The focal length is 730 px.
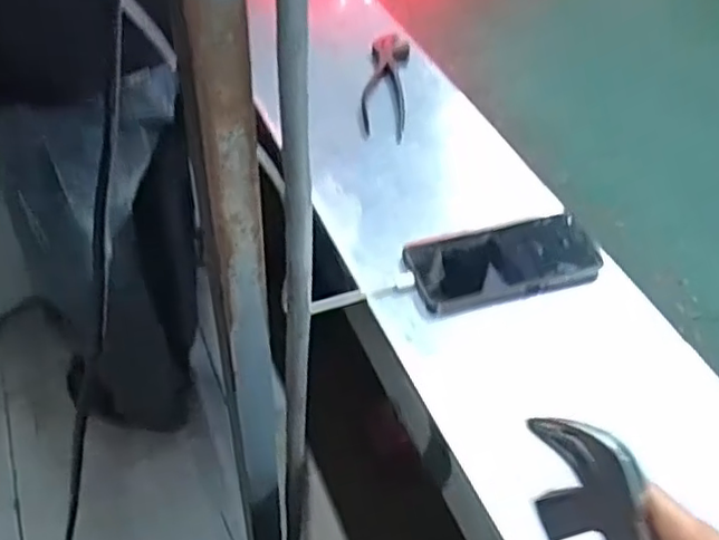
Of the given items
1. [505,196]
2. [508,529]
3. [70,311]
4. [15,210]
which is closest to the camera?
[508,529]

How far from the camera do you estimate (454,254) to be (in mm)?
670

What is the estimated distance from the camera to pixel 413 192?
2.409 ft

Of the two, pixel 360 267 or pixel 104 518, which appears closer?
pixel 360 267

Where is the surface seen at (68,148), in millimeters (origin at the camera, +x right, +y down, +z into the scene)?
(-328, -137, 824)

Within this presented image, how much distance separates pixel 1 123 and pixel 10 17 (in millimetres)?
119

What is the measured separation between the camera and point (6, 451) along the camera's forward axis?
1.338 metres

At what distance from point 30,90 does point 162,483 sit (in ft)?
2.606

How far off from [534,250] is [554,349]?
9.7 centimetres

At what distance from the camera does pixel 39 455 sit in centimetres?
137.2

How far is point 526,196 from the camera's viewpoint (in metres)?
0.722

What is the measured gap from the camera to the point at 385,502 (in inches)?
40.40

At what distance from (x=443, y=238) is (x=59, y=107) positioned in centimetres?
44.4

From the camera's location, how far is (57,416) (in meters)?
1.432

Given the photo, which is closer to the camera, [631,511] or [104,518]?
[631,511]

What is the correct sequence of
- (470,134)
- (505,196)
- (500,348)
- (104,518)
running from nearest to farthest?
(500,348) → (505,196) → (470,134) → (104,518)

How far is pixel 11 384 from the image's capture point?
1468 mm

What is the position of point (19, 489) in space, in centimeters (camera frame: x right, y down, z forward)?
(-60.6, 39.1, 130.2)

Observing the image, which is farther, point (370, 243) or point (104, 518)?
point (104, 518)

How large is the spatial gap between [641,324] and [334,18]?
28.08 inches

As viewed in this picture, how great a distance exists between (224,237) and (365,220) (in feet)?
1.010

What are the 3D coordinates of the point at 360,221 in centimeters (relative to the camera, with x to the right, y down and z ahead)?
(0.1, -4.7, 70.2)

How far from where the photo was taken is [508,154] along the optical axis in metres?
0.782
